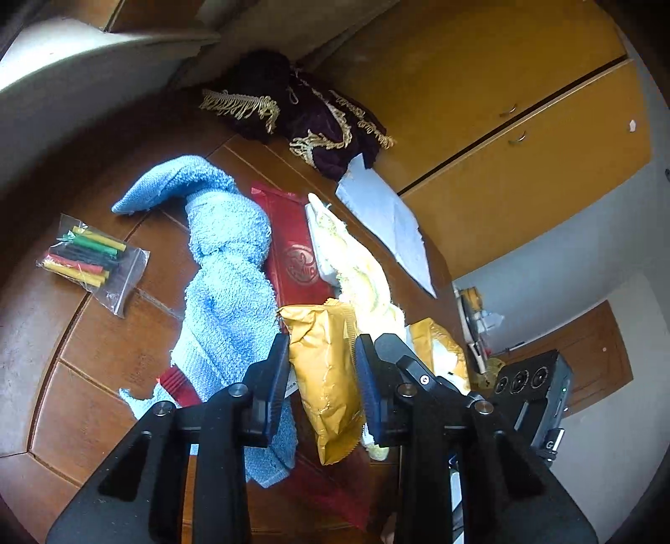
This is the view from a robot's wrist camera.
Seen from the camera, the blue towel @ (226, 289) lies at a depth of 13.9cm.
From the lens, pixel (446, 286) is about 64.3cm away.
Behind pixel (299, 346), at a greater camera distance, sits pixel (491, 311), by 167.5cm.
Straight-line distance, pixel (123, 163) to pixel (491, 311): 230.3cm.
From the viewpoint of this photo, pixel (123, 163) is 14.7cm away.
Comparing pixel (117, 234) and pixel (276, 450), the smaller distance from the camera belongs to pixel (276, 450).
In this image, the depth of pixel (127, 383) is roughly 10.2cm.
